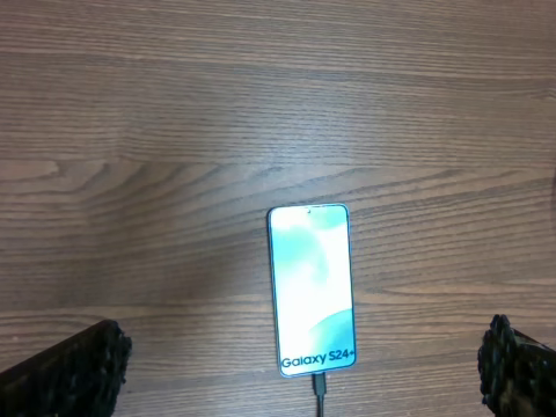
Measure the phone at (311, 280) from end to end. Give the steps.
True span ≈ 15.6 cm
Opposite edges: (307, 206), (317, 371)
Apparent span = sqrt((317 - 307)^2 + (371 - 206)^2) = 165 px
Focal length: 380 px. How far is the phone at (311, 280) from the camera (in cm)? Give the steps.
Depth = focal length * true span / apparent span = 380 * 15.6 / 165 = 35.9 cm
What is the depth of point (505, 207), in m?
0.403
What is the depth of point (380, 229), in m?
0.372
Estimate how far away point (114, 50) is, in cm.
31.5
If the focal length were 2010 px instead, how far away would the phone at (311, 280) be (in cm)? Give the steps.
Depth = focal length * true span / apparent span = 2010 * 15.6 / 165 = 190.0 cm
